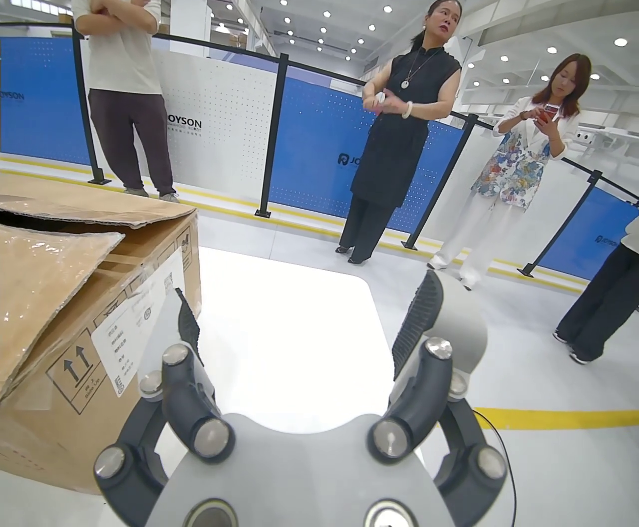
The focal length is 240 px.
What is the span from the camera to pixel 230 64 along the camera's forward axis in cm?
165.2

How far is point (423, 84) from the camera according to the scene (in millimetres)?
1126

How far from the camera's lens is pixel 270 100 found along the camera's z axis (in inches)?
70.36

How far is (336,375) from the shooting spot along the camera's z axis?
32.3 cm

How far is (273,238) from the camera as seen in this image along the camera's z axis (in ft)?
6.017

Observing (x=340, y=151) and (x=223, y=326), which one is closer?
(x=223, y=326)

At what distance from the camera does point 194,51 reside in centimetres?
165.4

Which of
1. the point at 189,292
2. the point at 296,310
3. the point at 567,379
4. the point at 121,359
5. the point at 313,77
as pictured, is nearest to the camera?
the point at 121,359

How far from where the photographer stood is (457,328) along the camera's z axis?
76mm

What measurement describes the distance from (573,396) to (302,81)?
2.553 m

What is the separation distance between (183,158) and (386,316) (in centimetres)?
204.1

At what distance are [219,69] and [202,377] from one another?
2.236 m

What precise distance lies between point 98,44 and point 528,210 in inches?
132.57

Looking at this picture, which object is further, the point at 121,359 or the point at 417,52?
the point at 417,52

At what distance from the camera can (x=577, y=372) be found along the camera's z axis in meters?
1.352

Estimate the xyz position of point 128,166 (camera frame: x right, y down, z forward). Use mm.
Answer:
(-1157, -566, 1402)

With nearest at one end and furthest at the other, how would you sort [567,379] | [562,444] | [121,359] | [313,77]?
[121,359] → [562,444] → [567,379] → [313,77]

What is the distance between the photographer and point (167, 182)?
1568 millimetres

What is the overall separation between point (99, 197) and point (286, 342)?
0.284m

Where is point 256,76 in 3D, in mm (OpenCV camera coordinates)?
(-458, -1343, 1702)

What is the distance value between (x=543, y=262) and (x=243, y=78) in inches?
137.76

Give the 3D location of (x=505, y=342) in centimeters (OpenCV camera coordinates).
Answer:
(114.4, 50.5, 145.3)
